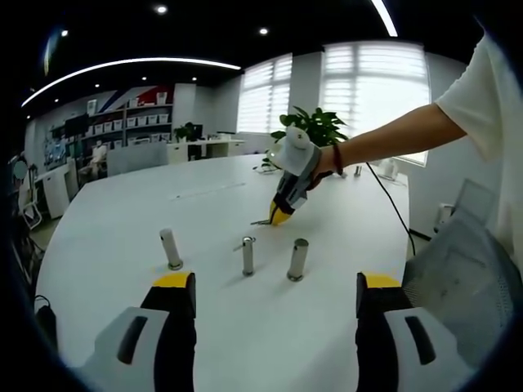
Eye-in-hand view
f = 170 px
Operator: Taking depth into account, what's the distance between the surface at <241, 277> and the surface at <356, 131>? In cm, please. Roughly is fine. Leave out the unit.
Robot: 256
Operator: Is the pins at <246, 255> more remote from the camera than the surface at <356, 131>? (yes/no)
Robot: No
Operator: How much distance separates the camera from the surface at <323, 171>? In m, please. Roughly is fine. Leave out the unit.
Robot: 0.31
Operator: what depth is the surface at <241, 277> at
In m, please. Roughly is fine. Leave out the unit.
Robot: 0.24
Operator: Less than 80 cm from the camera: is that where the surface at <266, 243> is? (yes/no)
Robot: Yes
